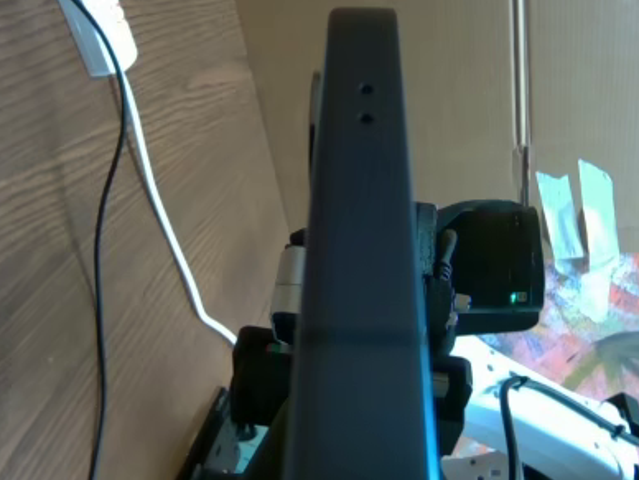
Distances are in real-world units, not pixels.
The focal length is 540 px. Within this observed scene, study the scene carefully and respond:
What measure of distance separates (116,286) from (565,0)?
73.7 centimetres

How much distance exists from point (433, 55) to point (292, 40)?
23.3 centimetres

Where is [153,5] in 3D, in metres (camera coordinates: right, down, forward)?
(-0.191, -0.270, 0.615)

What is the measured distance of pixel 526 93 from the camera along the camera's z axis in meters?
0.85

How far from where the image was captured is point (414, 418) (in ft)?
0.19

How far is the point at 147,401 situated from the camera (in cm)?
54.7

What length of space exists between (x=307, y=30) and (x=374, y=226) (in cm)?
86.4

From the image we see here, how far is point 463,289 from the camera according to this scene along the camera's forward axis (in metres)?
0.27

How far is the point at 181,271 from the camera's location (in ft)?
2.06

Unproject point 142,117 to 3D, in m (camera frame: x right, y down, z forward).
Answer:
(-0.191, -0.131, 0.578)

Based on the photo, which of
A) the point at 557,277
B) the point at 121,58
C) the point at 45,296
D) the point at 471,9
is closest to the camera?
the point at 45,296

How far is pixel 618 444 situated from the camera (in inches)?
15.66

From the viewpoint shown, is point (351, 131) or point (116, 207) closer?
point (351, 131)

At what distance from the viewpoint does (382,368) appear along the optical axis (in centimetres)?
6.2

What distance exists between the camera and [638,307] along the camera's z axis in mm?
1004

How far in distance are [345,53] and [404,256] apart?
0.148ft

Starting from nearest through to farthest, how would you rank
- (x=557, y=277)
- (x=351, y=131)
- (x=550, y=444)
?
(x=351, y=131), (x=550, y=444), (x=557, y=277)

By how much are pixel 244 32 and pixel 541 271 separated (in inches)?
29.74

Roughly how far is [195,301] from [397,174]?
597 millimetres

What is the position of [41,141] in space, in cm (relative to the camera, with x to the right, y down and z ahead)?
(-22.4, -8.0, 43.4)

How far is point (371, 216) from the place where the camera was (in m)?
0.07

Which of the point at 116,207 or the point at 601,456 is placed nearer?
the point at 601,456

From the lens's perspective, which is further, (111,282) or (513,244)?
(111,282)
